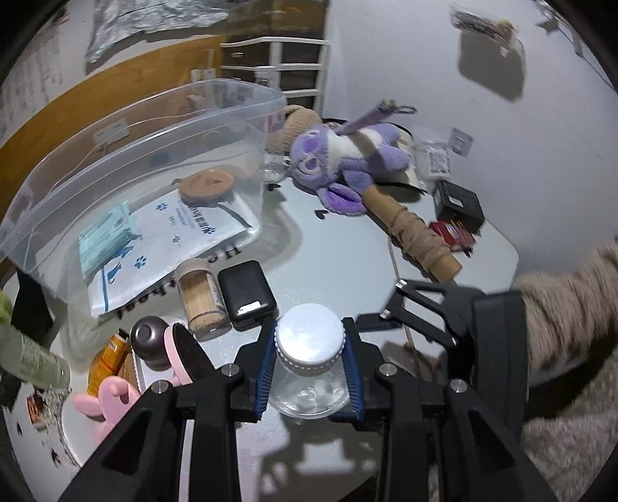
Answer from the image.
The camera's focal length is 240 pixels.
Tell me the distance from the viewpoint to the purple plush. Tell me briefly.
Answer:
The purple plush is at a depth of 38.7 centimetres.
Would you say the surface at [404, 309] or the toothpick jar is farther from the camera? Use a full sentence.
Answer:
Seen from the camera, of the surface at [404, 309] and the toothpick jar the further one is the toothpick jar.
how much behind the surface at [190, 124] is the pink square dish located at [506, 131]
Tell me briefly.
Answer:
There isn't a pink square dish in this view.
